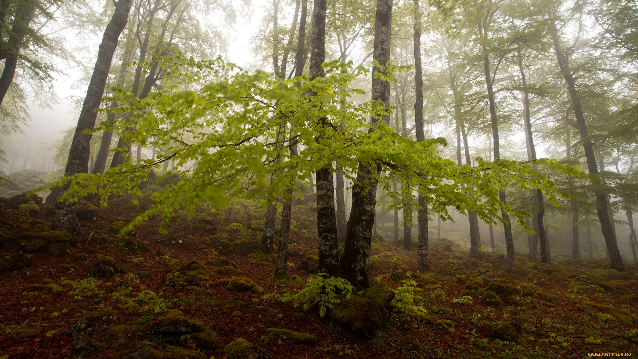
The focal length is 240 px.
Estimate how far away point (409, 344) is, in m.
4.055
